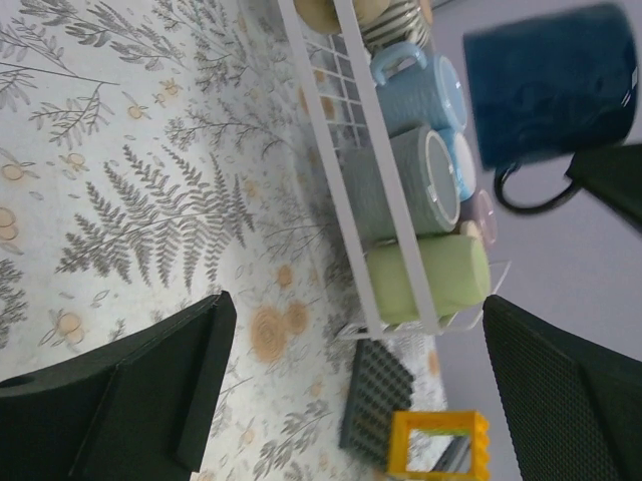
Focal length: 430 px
Horizontally, the light blue cup at (x=422, y=99) falls on this side of the gripper in the photo: right
Horizontal move in the image needed to bring the light blue cup at (x=422, y=99) to the dark blue mug at (x=549, y=62): right.
the light blue cup at (x=422, y=99) is the destination; in depth from the camera, the dark blue mug at (x=549, y=62) goes farther
